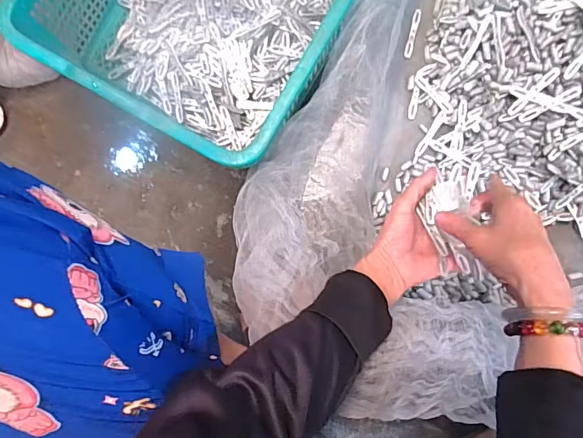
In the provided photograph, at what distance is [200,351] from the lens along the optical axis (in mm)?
373

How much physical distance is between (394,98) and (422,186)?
196 millimetres

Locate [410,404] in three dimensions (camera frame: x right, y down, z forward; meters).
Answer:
(0.128, 0.199, 0.432)

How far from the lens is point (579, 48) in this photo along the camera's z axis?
491 mm

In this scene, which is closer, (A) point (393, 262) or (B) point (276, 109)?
(A) point (393, 262)

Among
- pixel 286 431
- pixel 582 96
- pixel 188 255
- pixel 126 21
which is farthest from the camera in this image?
pixel 126 21

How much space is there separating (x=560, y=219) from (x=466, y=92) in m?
0.205

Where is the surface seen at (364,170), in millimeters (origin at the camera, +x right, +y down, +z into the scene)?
(101, -63, 577)

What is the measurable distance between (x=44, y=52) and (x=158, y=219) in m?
0.236

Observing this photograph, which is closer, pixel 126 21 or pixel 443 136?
pixel 443 136

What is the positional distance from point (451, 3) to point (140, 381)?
589 millimetres

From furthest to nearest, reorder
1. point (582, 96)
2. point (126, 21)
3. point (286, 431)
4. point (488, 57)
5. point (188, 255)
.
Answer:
1. point (126, 21)
2. point (488, 57)
3. point (582, 96)
4. point (188, 255)
5. point (286, 431)

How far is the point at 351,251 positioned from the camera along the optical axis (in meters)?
0.457

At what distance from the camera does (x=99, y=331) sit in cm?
26.8

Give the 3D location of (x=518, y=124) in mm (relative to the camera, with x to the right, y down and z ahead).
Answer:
(286, -117, 527)

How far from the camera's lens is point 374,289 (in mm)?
391

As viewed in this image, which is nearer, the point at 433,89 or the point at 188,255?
the point at 188,255

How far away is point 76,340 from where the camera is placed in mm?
261

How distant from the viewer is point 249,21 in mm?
591

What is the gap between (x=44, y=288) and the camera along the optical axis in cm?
25.4

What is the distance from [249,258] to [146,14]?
1.330 ft

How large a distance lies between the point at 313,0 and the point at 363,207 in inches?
11.54

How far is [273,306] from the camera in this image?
1.384 feet
